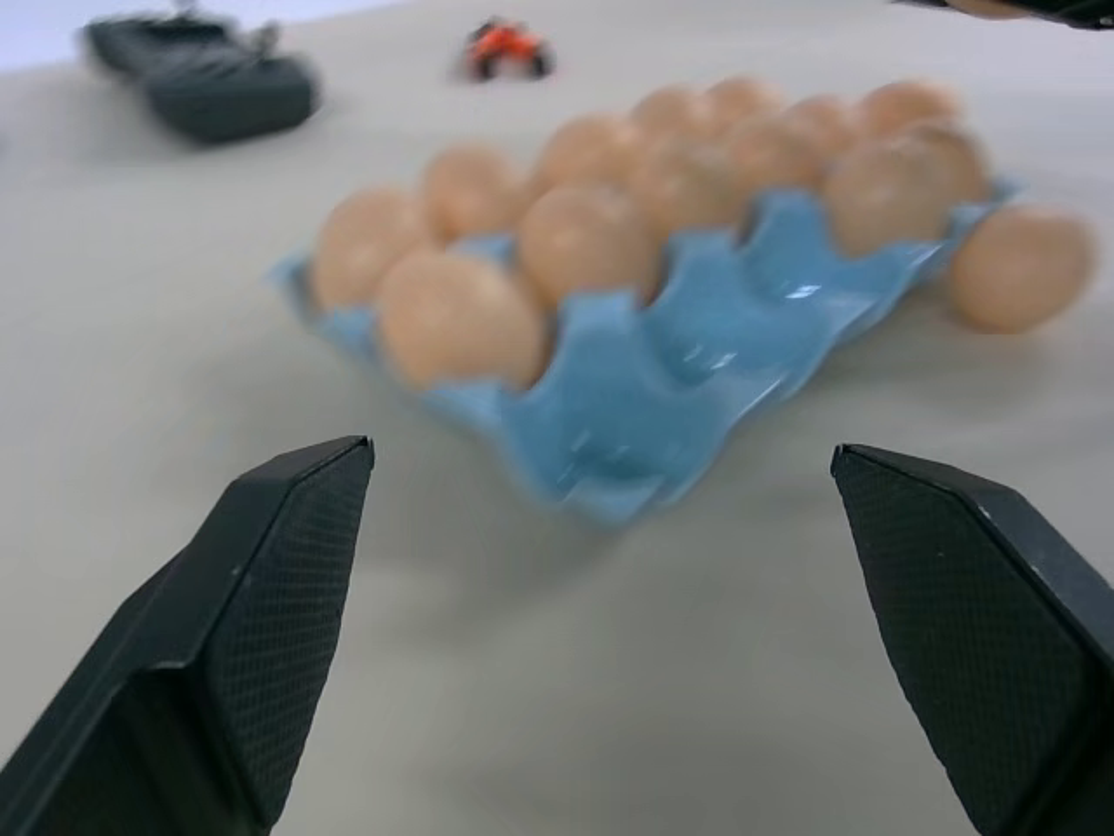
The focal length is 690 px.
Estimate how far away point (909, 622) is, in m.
0.082
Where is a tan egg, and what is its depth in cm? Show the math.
Location: (1027, 262)
Opposite edges: (979, 225), (1063, 309)
Apparent size = sqrt((1063 - 979)^2 + (309 - 225)^2) = 119 px
Actual size: about 3.5 cm
Depth = focal length * actual size / apparent size = 690 * 3.5 / 119 = 20.3 cm
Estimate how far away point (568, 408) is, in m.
0.153
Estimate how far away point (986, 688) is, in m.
0.067
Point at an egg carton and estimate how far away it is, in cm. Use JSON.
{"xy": [636, 404], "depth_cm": 15.3}
